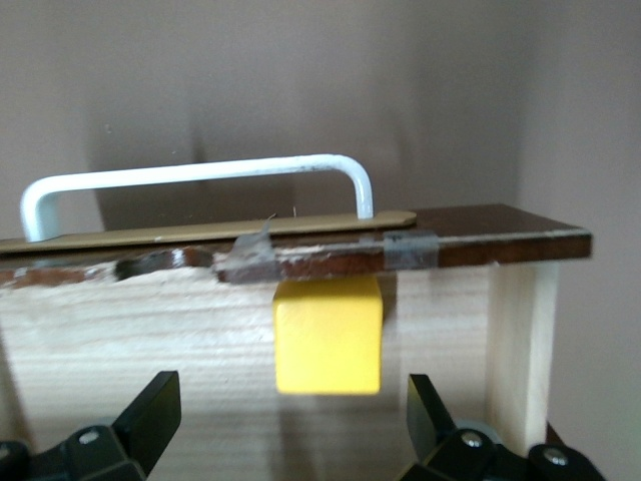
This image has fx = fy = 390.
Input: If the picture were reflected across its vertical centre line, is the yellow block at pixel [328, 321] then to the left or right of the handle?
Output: Left.
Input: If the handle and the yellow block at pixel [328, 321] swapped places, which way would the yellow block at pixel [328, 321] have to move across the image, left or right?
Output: Left.
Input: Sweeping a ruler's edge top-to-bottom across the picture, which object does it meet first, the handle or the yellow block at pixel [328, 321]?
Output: The handle.
